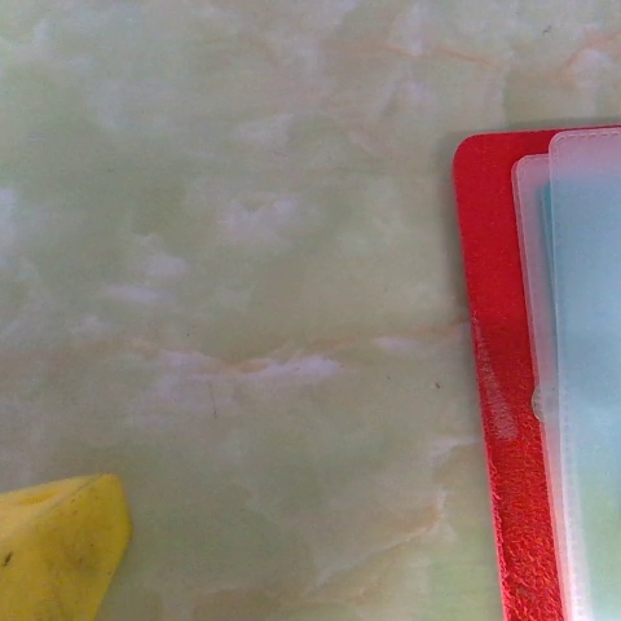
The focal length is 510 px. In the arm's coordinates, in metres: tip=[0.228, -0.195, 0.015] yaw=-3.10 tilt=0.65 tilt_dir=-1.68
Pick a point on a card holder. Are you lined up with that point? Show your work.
Card holder: at (490, 388)
Going straight down, the gripper lands at: (371, 465)
Gap right in the image ≈ 0.024 m
Gap up in the image ≈ 0.015 m
Image right, in the arm's axes = (cos(yaw), sin(yaw)) = (cos(-3.10), sin(-3.10)) = (-0.999, -0.042)
Image up, in the arm's axes = (-sin(yaw), cos(yaw)) = (0.042, -0.999)
Move = gap right * image right + gap up * image up = 0.024 * (-0.999, -0.042) + 0.015 * (0.042, -0.999) = (-0.023, -0.016) m
Goal = tip + move = (0.228, -0.195) + (-0.023, -0.016) = (0.205, -0.211) m
Distance to move = sqrt((-0.023)^2 + (-0.016)^2) = 0.028 m
Lined up (within 0.02 m)? 0.028 >= 0.02, so no
